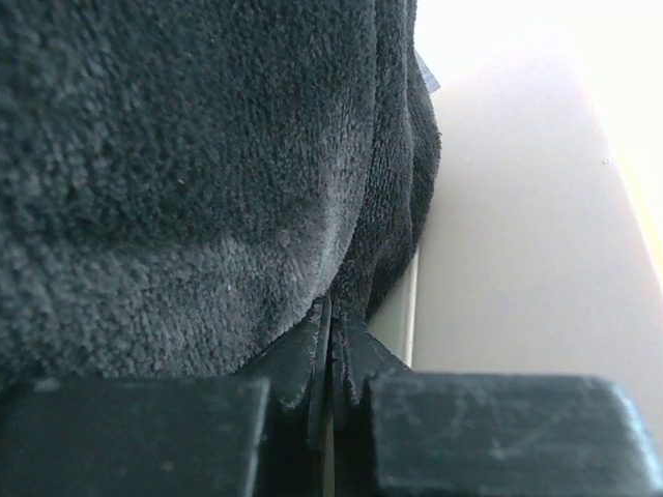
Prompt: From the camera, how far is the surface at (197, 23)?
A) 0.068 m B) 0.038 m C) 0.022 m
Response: A)

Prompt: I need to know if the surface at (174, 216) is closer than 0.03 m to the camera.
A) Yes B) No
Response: B)

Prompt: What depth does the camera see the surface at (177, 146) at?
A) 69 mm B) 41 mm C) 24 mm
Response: A)

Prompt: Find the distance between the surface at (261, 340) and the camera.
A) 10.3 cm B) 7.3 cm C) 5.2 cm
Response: A)

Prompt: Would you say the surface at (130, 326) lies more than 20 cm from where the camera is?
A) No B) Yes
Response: A)

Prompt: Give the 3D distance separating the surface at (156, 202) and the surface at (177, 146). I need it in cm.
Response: 0.9 cm.

